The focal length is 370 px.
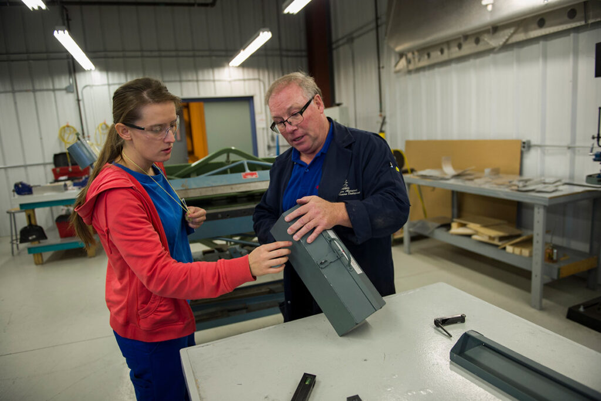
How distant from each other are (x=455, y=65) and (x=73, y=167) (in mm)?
5556

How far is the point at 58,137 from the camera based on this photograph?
6211 millimetres

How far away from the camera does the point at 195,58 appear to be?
22.5ft

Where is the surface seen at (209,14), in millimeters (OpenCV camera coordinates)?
(-1697, -3471, 6863)

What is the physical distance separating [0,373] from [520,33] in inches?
183

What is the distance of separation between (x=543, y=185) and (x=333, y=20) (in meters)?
5.15

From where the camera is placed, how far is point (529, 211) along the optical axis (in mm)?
3373

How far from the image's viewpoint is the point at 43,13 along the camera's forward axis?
5992 mm

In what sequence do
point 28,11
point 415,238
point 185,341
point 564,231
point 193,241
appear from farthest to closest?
point 28,11
point 415,238
point 564,231
point 193,241
point 185,341

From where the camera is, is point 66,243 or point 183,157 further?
point 183,157

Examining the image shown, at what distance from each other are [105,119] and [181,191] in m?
5.28

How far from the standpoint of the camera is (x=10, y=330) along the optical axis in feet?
9.53

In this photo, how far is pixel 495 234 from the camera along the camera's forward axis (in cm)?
302

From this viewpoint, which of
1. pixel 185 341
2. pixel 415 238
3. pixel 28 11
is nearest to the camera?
pixel 185 341

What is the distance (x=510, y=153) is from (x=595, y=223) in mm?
901

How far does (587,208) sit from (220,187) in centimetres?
282

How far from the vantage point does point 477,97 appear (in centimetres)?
378

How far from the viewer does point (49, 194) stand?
14.4ft

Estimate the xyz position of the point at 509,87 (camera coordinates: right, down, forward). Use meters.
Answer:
(1.94, -1.05, 3.41)

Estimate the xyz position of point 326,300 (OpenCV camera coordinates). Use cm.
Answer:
(7, 28, 105)

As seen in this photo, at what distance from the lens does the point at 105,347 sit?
259cm

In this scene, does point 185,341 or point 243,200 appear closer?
point 185,341

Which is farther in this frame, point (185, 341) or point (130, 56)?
point (130, 56)
